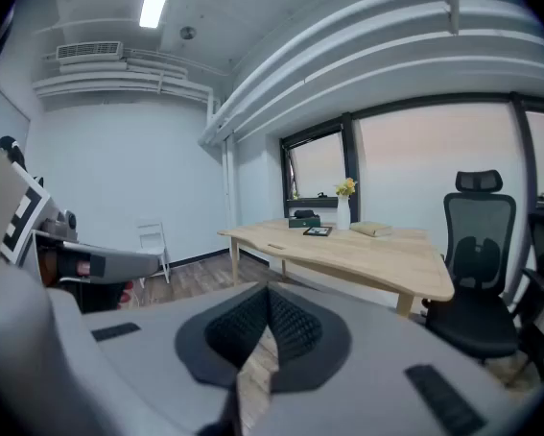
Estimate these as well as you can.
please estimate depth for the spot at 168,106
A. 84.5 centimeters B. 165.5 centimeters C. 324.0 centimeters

B. 165.5 centimeters

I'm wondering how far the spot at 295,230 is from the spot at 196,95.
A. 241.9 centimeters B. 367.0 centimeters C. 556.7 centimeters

A. 241.9 centimeters

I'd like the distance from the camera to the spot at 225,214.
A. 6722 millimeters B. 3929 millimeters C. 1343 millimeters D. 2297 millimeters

D. 2297 millimeters

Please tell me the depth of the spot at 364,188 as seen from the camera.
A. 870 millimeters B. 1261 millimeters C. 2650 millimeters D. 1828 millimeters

B. 1261 millimeters

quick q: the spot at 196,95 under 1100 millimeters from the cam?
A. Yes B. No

B. No

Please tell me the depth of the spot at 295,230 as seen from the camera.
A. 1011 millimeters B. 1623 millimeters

A. 1011 millimeters

